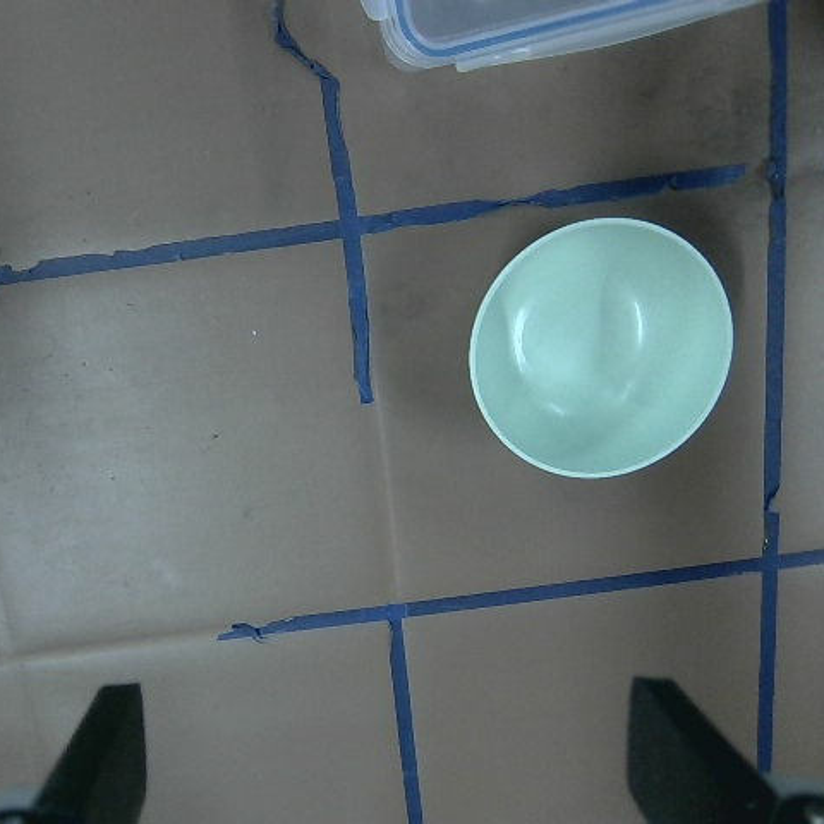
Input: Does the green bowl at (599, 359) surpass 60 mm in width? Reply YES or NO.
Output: YES
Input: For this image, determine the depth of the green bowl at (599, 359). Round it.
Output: 45 cm
